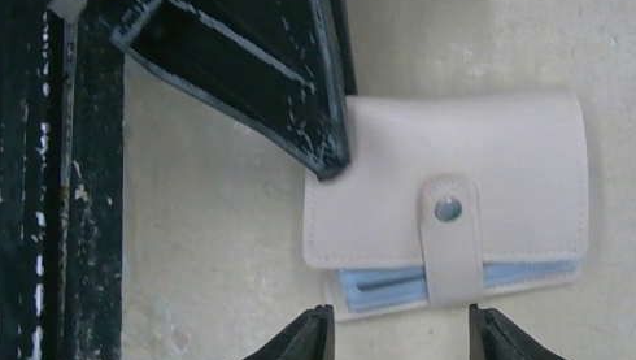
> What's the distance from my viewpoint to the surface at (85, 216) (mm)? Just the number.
269
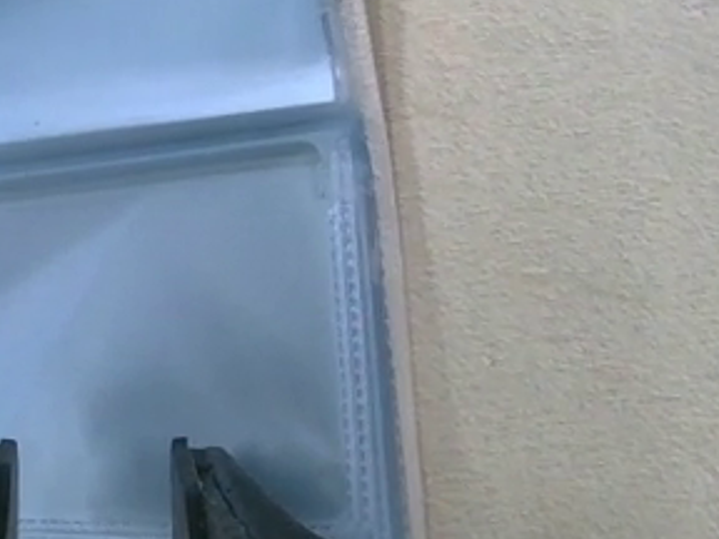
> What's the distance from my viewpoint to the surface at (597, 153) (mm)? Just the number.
164
